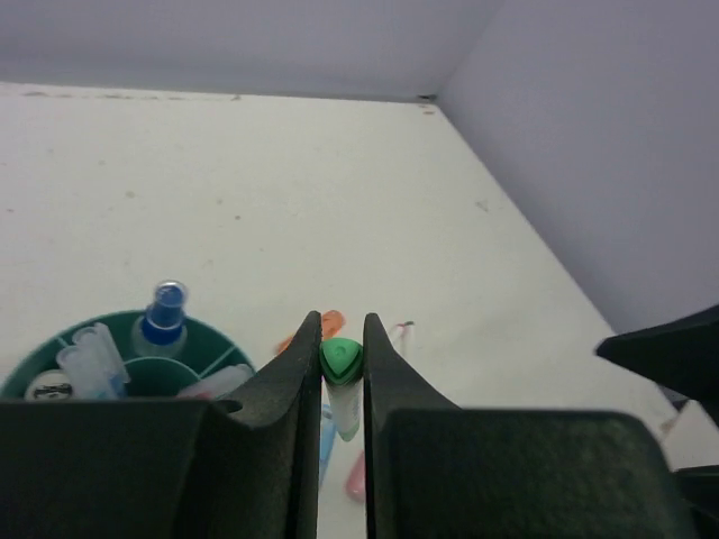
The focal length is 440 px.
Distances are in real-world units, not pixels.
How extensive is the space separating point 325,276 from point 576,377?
0.388 meters

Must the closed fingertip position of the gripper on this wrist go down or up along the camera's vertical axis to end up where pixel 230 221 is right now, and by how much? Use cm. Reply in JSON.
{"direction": "up", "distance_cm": 8.0}

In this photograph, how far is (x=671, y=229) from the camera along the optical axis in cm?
67.9

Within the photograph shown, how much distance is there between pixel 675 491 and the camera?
0.032 meters

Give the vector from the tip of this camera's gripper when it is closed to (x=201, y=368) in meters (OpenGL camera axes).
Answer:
(-0.101, -0.039, -0.142)

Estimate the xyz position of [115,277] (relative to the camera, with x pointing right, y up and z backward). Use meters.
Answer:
(-0.222, -0.005, -0.384)

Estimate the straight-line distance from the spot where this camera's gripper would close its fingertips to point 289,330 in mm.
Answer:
299

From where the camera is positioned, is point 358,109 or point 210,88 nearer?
point 210,88

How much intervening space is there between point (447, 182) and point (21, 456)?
0.748 meters

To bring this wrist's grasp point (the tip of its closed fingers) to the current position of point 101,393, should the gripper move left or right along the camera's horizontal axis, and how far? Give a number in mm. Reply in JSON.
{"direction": "left", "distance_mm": 121}

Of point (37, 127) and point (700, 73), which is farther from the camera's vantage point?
point (700, 73)

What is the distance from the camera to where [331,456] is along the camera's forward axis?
385 millimetres

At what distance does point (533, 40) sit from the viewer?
774 mm

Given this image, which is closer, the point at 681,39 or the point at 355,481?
the point at 355,481

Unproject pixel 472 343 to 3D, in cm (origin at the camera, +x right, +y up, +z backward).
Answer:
(13.3, -8.8, -54.9)

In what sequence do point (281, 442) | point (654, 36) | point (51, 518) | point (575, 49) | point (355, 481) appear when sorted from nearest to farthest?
1. point (51, 518)
2. point (281, 442)
3. point (355, 481)
4. point (654, 36)
5. point (575, 49)

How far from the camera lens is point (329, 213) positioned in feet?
1.840

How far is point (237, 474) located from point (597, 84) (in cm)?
84.1

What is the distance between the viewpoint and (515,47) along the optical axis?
2.622 ft

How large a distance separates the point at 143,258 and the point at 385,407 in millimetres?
394

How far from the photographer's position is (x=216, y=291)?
0.423 meters

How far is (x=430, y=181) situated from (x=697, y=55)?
1.351ft

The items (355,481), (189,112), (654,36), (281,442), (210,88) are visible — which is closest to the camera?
(281,442)

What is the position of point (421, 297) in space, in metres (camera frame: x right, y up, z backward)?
(0.070, -0.031, -0.554)

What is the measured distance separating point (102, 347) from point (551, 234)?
0.771 m

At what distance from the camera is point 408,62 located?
2.622 ft

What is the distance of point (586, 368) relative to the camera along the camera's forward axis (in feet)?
2.071
